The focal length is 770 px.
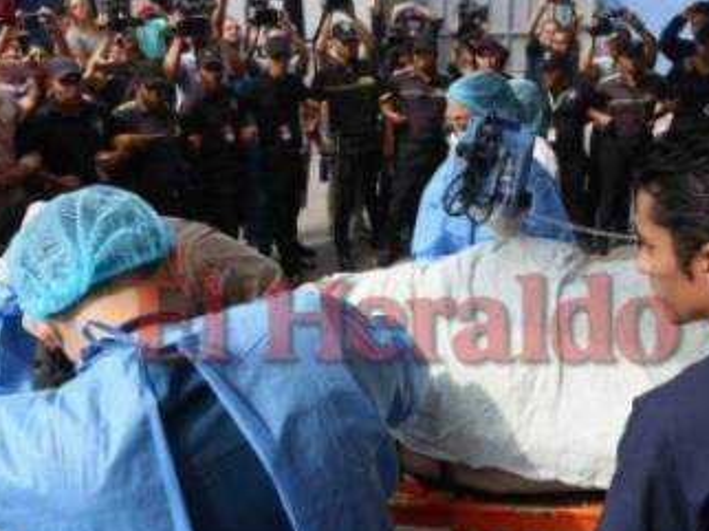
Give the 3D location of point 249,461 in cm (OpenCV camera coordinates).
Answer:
(-15, 29, 114)

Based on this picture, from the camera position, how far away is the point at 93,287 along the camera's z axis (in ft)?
4.15

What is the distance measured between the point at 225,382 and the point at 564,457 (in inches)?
40.6

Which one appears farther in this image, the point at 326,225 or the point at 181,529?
the point at 326,225

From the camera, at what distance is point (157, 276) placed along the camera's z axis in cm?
133

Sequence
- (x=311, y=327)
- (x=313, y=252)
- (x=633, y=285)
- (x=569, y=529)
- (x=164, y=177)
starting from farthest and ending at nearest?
(x=313, y=252) > (x=164, y=177) > (x=633, y=285) > (x=569, y=529) > (x=311, y=327)

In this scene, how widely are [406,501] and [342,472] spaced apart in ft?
2.46

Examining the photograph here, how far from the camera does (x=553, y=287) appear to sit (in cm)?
210

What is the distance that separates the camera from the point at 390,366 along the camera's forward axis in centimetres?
147

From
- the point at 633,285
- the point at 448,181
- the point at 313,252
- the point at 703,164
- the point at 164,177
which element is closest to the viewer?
the point at 703,164

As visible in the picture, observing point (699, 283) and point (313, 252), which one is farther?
point (313, 252)

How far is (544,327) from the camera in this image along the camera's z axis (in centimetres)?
202

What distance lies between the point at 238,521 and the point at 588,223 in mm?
5411

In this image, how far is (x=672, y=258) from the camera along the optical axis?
43.0 inches

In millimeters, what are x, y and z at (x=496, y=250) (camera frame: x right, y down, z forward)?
(419, -43, 2246)

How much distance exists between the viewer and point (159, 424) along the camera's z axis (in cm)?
107

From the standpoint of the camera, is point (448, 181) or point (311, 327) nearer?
point (311, 327)

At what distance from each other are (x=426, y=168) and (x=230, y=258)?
3647mm

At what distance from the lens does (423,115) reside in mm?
5596

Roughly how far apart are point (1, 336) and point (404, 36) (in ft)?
23.6

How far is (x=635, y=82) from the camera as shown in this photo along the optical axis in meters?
5.57

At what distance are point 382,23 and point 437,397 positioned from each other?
932 centimetres

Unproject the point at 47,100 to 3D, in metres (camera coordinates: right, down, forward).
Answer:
(-1.90, -1.01, 5.00)
